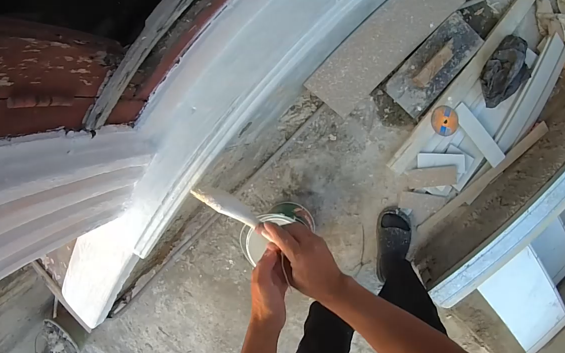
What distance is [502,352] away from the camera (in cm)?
87.1

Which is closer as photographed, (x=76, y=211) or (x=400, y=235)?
(x=76, y=211)

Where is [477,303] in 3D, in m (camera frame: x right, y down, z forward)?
(0.705, 0.427, 0.871)

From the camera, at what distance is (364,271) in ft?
3.261

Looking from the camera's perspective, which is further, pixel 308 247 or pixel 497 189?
pixel 497 189

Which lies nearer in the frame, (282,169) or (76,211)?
(76,211)

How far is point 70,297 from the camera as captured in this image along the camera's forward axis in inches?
26.27

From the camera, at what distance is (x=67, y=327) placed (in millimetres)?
1260

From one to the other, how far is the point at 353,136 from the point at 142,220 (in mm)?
663

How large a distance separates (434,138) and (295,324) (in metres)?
0.831

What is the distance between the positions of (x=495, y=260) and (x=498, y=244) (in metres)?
0.053

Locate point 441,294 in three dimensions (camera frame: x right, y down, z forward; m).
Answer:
(0.457, 0.324, 0.748)

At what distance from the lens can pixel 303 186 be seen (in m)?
0.984

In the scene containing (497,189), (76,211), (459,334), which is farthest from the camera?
(459,334)

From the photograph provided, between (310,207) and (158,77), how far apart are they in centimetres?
69.6

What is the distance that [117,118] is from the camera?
1.235ft

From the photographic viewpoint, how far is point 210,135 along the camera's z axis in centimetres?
47.4

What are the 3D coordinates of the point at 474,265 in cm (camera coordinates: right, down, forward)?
(53.4, 22.7, 70.4)

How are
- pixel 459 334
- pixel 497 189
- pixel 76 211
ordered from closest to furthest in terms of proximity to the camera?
1. pixel 76 211
2. pixel 497 189
3. pixel 459 334

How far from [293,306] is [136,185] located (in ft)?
2.601

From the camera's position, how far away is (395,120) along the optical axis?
89.9 centimetres

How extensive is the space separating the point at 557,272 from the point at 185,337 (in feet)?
5.609

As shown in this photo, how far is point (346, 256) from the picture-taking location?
0.996 meters
